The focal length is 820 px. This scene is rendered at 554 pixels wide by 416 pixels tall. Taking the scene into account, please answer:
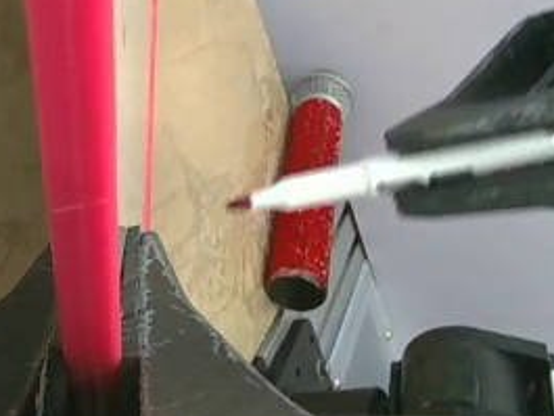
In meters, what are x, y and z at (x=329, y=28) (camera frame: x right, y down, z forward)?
(0.043, -0.150, 0.682)

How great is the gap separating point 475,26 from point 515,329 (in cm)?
28.0

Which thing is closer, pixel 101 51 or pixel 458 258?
pixel 101 51

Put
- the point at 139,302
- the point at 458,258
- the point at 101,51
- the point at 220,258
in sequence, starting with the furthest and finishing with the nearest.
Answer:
1. the point at 458,258
2. the point at 220,258
3. the point at 139,302
4. the point at 101,51

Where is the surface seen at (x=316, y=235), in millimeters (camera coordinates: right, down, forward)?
(25, 17, 568)

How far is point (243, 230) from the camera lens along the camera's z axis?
0.532m

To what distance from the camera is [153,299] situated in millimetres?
104

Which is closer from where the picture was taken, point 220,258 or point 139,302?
point 139,302

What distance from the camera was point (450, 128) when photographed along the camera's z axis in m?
0.204

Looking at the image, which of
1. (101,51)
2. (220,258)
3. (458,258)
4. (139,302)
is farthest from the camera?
(458,258)

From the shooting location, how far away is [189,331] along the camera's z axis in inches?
3.73

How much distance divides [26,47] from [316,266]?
270 mm

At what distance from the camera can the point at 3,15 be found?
327mm

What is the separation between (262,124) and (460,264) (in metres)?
0.253

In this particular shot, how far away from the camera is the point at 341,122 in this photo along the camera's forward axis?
2.196 feet

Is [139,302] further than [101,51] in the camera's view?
Yes

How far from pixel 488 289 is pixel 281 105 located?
0.850 ft

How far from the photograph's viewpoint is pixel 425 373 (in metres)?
0.439

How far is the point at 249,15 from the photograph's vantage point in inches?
24.72

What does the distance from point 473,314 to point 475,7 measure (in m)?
0.281

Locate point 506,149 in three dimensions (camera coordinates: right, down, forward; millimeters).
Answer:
(55, -15, 206)

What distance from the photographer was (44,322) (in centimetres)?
9.3

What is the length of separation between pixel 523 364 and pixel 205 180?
0.197 m
